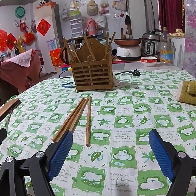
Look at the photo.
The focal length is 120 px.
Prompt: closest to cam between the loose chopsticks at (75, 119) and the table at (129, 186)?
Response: the table

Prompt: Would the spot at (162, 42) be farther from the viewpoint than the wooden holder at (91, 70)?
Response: yes

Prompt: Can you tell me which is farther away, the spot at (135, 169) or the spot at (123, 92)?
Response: the spot at (123, 92)

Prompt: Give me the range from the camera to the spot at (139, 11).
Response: 1688 millimeters

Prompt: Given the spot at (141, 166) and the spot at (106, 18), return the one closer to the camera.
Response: the spot at (141, 166)

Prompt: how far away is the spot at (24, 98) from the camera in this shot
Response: 489 millimeters

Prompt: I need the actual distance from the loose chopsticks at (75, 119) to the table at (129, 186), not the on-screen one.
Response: 203 millimeters

